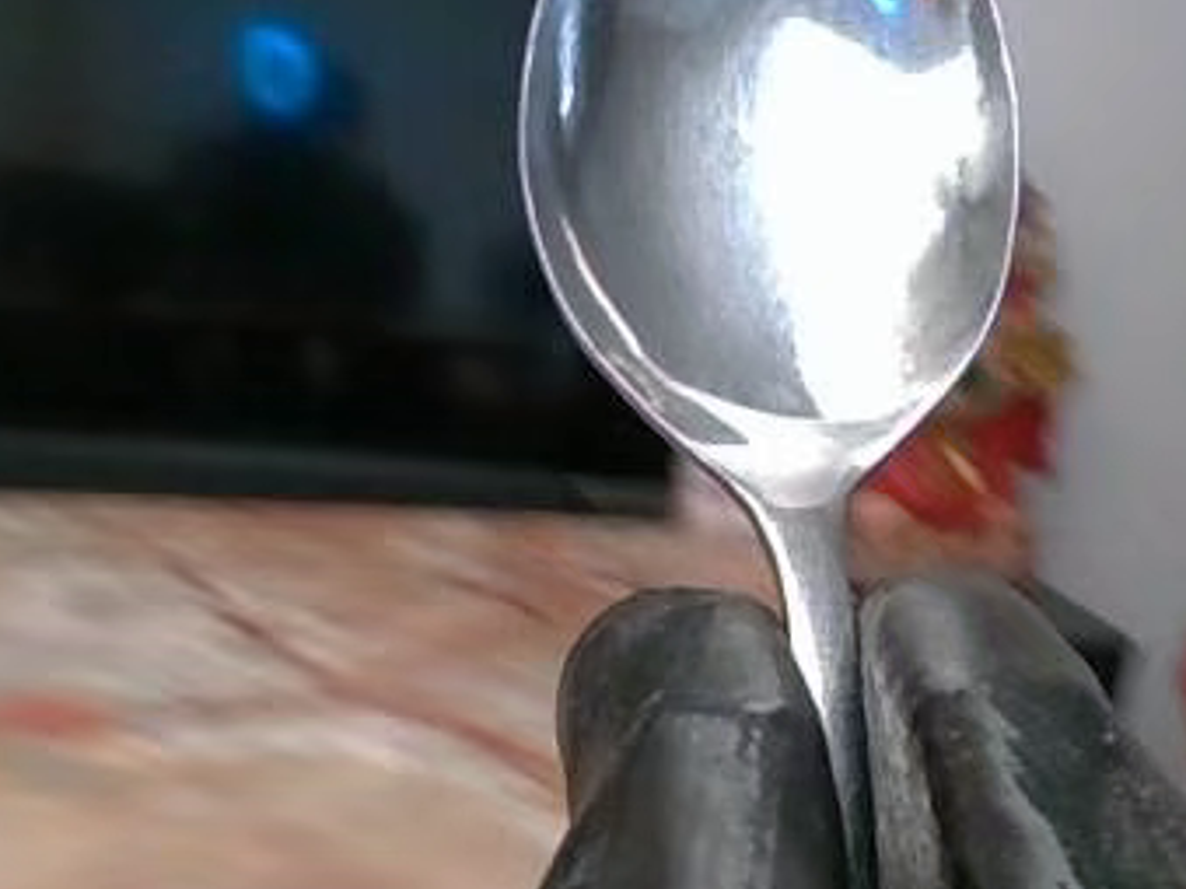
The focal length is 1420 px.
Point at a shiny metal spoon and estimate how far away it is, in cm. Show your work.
Location: (767, 82)
Edge pixels: (586, 350), (977, 350)
Apparent size = 977 - 586 = 391 px
Real size ~ 3.2 cm
Distance = focal length * real size / apparent size = 1420 * 3.2 / 391 = 11.6 cm
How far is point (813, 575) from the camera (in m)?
0.10
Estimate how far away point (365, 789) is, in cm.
56.5
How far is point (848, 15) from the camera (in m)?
0.11
